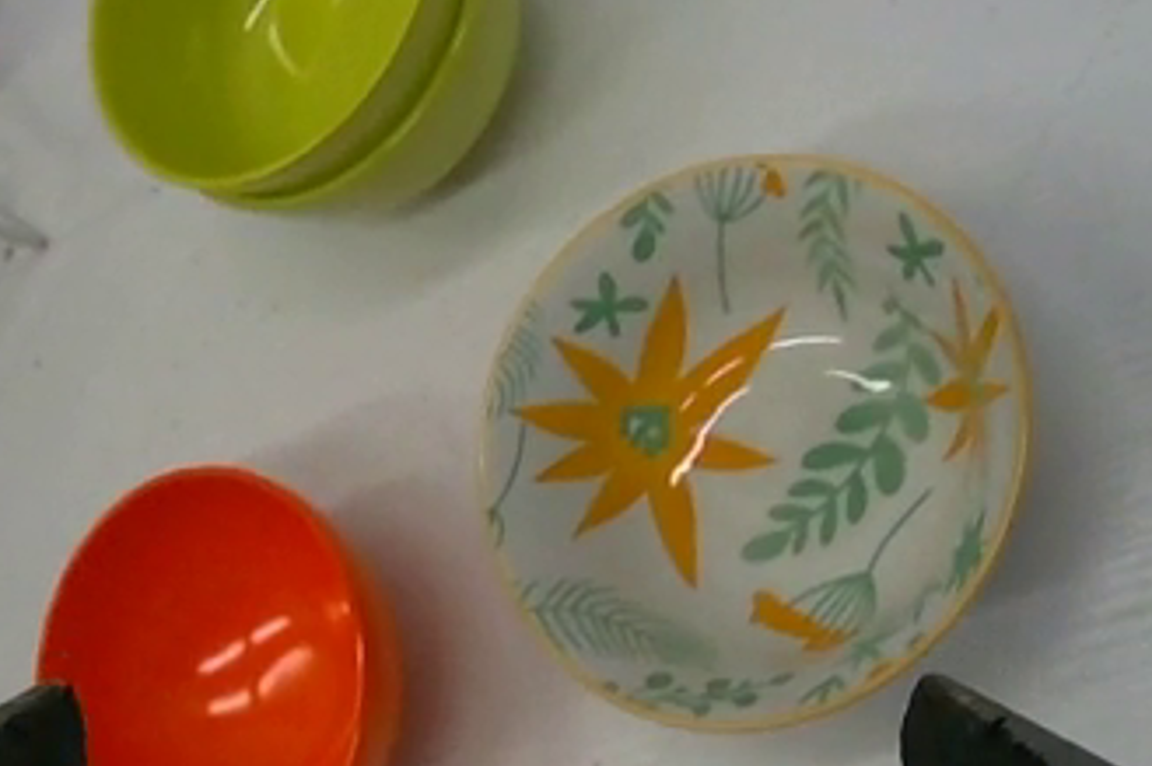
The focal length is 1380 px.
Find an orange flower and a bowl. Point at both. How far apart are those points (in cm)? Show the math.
Orange flower: pixel (639, 435), depth ≈ 33.4 cm
Bowl: pixel (754, 435), depth ≈ 32.9 cm
Difference in the image plane ≈ 2.7 cm
Depth difference = 33.4 - 32.9 = 0.5 cm
Distance = √(difference in the image plane² + depth difference²) = √(2.7² + 0.5²) = 2.7 cm
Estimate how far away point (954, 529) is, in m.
0.283
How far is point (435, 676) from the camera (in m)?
0.379
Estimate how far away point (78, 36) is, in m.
0.492
